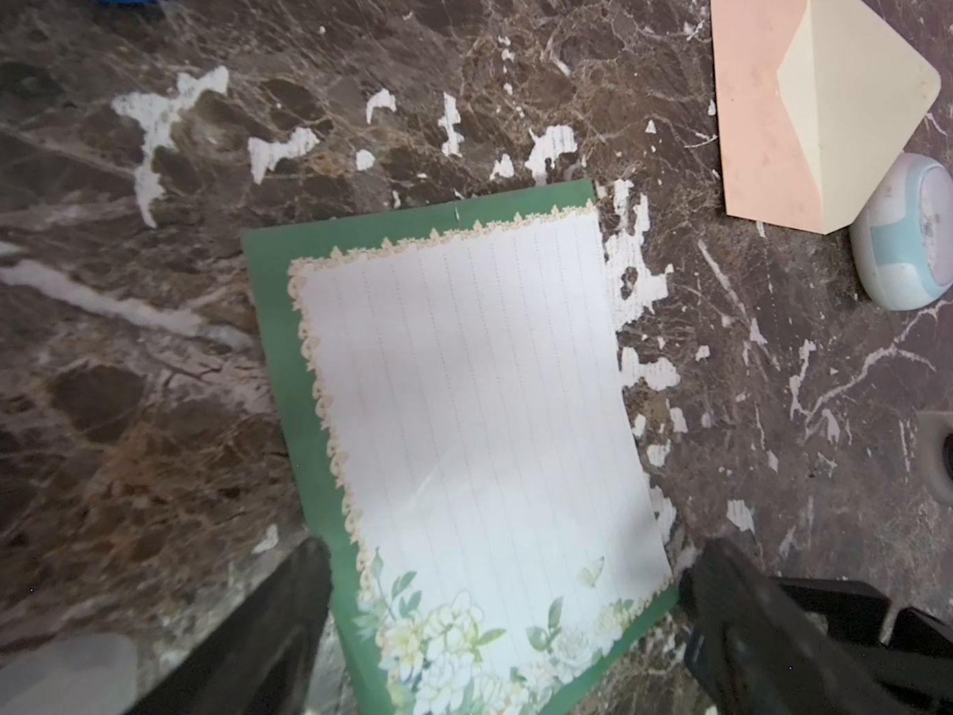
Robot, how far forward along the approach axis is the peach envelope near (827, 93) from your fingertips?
Approximately 11 in

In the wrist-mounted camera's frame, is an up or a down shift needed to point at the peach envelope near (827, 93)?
Up

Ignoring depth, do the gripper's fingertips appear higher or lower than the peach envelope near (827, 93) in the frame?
Lower

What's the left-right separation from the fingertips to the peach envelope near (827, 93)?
Right: 8 in

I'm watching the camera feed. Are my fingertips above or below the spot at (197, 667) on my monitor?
Above

